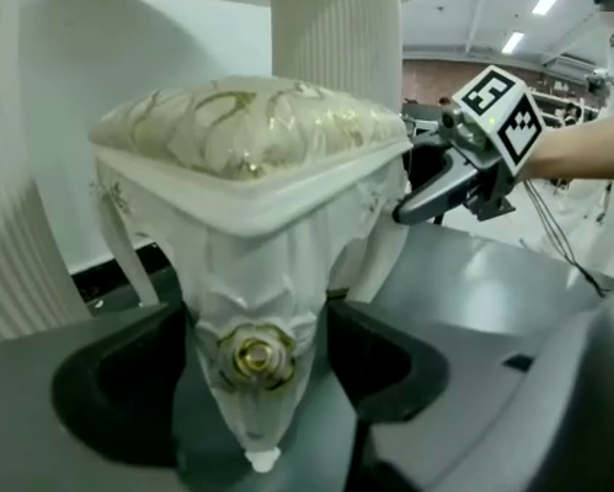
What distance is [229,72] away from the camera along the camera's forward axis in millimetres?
486

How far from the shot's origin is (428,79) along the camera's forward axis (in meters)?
3.74

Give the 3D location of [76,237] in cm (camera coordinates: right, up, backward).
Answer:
(-48.8, -1.3, -32.1)

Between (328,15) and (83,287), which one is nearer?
(328,15)

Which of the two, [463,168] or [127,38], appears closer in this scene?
[463,168]

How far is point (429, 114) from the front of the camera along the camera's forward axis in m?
2.60

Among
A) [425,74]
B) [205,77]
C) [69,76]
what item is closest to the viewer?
[69,76]

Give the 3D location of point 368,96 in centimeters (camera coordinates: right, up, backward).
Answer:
(11.4, 23.9, -31.4)

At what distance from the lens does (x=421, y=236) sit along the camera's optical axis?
0.78m

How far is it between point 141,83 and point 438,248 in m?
0.97

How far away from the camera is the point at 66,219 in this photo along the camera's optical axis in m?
0.29

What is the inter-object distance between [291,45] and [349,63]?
10.5 centimetres

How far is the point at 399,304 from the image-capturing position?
51.3cm

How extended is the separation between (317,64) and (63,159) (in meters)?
0.52

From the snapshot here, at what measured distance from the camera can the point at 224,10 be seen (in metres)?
0.37

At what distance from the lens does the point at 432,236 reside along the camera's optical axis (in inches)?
31.17

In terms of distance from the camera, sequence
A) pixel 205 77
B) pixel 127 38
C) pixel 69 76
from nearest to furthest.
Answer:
pixel 69 76, pixel 127 38, pixel 205 77

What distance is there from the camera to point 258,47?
0.52 meters

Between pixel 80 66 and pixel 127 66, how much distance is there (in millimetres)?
103

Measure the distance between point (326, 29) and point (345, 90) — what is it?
0.350ft

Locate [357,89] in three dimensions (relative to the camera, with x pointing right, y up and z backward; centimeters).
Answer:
(9.3, 24.6, -30.3)

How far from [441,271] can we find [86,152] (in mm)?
932

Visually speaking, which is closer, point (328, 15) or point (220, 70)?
point (328, 15)
